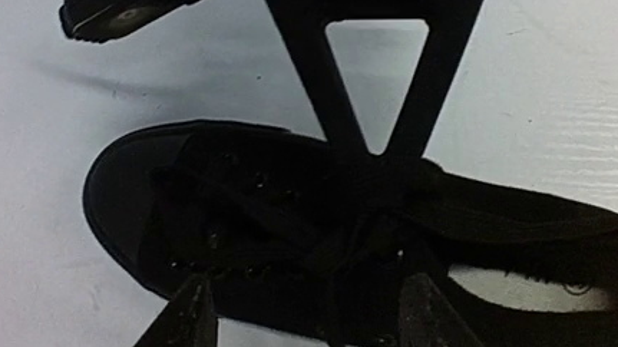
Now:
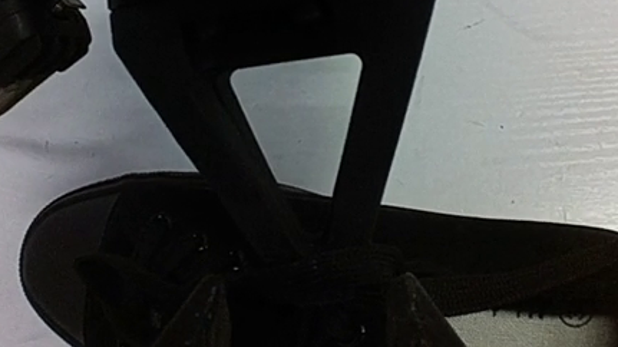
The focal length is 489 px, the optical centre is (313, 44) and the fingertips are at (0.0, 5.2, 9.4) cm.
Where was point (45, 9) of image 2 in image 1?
out of view
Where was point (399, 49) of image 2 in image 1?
[460, 16]
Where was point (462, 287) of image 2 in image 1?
[483, 221]
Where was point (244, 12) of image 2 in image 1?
out of view
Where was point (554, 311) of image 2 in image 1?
[558, 279]
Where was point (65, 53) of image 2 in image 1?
out of view
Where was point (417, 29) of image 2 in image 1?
[475, 0]
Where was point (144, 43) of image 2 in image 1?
out of view
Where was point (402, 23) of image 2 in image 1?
out of view
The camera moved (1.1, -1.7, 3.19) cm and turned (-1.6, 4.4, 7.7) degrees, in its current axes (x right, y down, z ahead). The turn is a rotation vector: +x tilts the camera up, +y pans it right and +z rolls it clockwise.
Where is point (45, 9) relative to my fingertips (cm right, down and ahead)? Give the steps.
Match in image 1: out of view, so can't triangulate
Depth by eye ≈ 11.2 cm
Right of the camera ≈ -6.9 cm
Down from the camera ≈ -0.9 cm
Offset = (right, down, depth) - fingertips = (-6.9, -0.9, 11.2) - (0.0, 5.2, 9.4) = (-6.9, -6.1, 1.8) cm
Would the fingertips close on that exact spot? no
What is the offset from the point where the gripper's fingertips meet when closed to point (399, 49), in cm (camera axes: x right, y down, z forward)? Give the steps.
Match in image 1: (460, 16)
Lens distortion: small
With the camera's turn undone = (460, 16) rotated by (1.6, -4.4, -7.7) degrees = (414, -14)
Shift in y = -14 - 49 = -63 px
Pixels from centre = -14 - 44 = -58 px
Depth = (focal length · move down - pixels from centre · move ahead) / shift = (489 · (-1.7) - (-58) · 3.19) / (-63) = (-831.3 - (-185.02)) / (-63) = -646.28 / (-63) = 10.3 cm
Right of the camera = (x - centre x) · depth / focal length = (399 - 313) · 10.3 / 489 = 1.8 cm
Down from the camera = (y - centre y) · depth / focal length = (49 - 44) · 10.3 / 489 = 0.1 cm
Offset = (right, down, depth) - fingertips = (1.8, 0.1, 10.3) - (0.0, 5.2, 9.4) = (1.8, -5.1, 0.9) cm
Would the fingertips close on that exact spot? no
